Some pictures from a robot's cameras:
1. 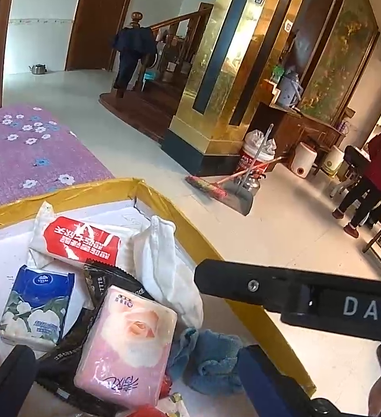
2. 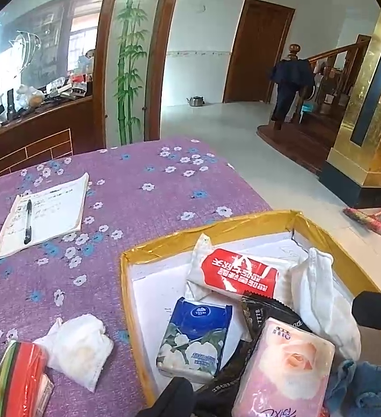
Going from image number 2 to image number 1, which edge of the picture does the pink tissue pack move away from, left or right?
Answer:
right
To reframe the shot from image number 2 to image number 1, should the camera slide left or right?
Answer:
right
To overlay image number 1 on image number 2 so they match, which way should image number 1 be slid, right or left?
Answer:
right
